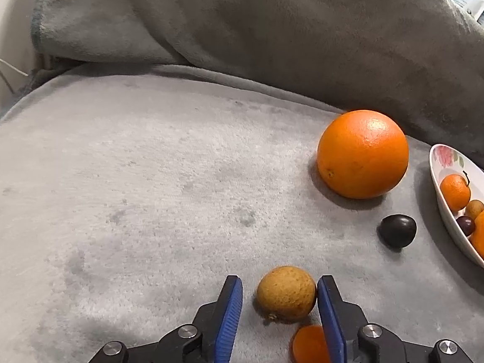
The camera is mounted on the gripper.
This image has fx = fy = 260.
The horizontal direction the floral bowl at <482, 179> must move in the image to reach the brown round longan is left.
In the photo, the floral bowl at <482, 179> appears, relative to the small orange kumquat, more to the right.
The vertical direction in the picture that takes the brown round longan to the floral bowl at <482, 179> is up.
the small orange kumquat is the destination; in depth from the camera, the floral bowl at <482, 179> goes closer
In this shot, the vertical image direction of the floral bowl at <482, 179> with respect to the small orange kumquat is up.
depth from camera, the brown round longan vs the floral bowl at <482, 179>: closer
